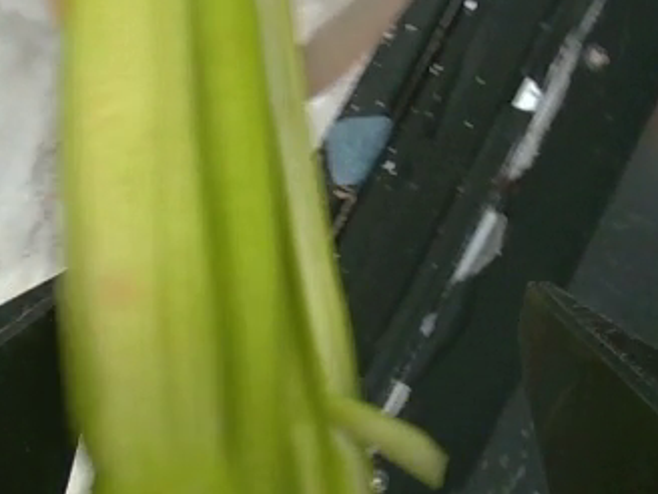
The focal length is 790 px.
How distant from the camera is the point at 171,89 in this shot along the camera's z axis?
0.112 metres

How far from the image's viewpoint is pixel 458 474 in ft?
1.337

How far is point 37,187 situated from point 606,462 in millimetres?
276

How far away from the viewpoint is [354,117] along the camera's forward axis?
1.204ft

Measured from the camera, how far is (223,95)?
0.397ft

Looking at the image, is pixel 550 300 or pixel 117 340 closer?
pixel 117 340

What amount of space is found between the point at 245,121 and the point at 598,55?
1.062ft

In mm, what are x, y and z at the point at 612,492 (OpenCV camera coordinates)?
(36, 31, 101)

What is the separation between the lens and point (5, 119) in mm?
316

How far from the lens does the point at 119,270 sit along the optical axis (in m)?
0.108

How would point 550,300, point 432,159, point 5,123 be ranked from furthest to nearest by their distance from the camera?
1. point 432,159
2. point 5,123
3. point 550,300

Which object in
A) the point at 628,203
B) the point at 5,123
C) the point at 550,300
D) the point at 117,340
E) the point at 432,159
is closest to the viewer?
the point at 117,340

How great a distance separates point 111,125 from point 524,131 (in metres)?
0.313

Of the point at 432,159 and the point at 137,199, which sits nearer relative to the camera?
the point at 137,199

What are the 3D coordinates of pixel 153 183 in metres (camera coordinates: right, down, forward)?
(-0.024, -0.009, 0.110)

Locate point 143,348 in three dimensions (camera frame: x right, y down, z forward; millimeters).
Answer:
(-25, 14, 108)

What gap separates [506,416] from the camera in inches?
16.21

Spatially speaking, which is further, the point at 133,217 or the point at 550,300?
the point at 550,300

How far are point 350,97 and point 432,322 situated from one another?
0.385 ft

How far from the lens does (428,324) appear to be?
39.0 cm

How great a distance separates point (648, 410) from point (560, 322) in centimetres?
3.5

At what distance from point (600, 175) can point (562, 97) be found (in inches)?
1.86

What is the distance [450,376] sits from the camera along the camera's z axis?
39.7 cm
